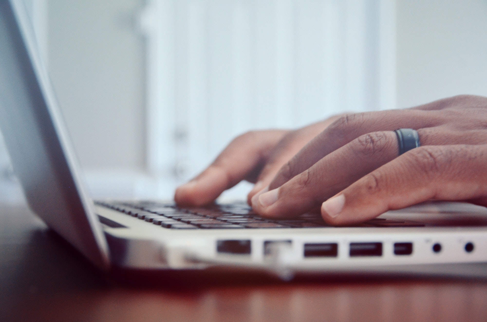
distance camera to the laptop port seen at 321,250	7.8in
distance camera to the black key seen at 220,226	8.6in
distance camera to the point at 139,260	7.5in
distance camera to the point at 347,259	7.8in
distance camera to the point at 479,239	8.2in
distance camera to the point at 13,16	6.5in
